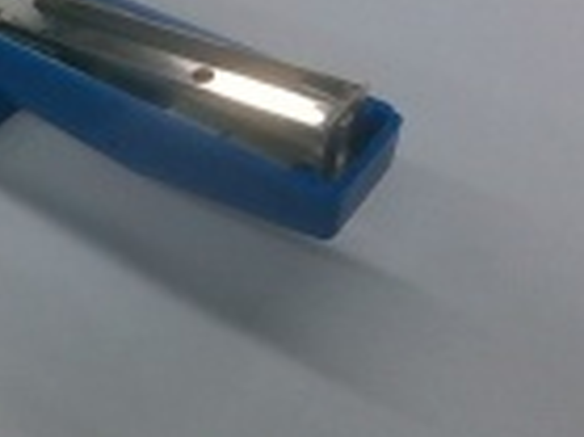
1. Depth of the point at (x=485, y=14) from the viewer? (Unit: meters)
0.231 m.
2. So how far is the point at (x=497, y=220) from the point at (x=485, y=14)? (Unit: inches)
2.7 in.
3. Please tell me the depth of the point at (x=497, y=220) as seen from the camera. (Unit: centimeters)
18.7 cm.
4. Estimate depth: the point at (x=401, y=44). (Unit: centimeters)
22.2 cm.
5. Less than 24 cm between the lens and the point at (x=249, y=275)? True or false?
True.
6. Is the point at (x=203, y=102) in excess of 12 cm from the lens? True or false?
True.
